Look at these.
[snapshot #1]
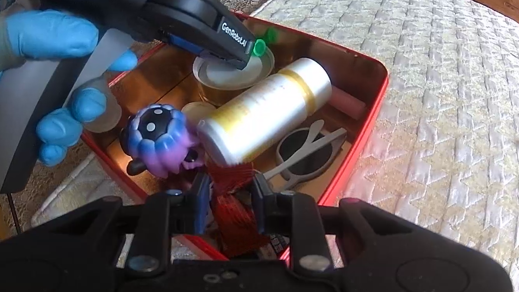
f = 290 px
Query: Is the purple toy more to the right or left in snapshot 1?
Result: left
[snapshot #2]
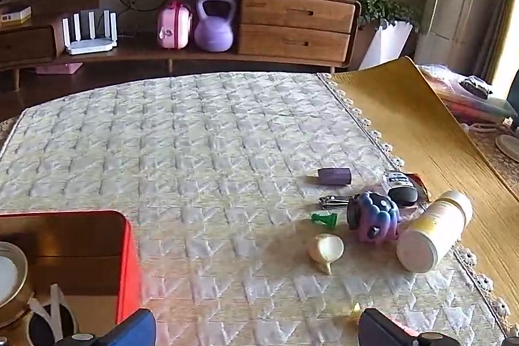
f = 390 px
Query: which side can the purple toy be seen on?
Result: right
